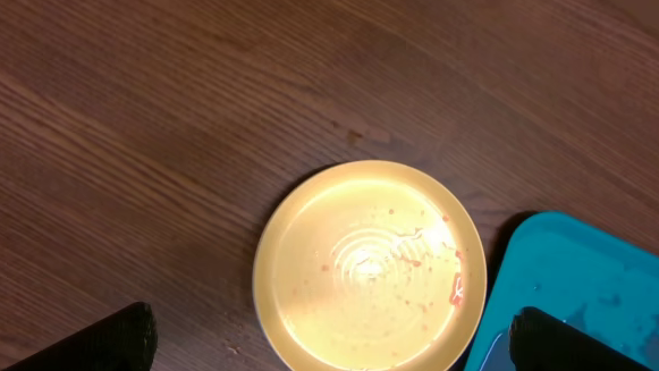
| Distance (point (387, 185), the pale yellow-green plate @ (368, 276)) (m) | 0.077 |
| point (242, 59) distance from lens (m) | 0.318 |
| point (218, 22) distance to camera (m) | 0.319 |
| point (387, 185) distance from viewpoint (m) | 0.304 |
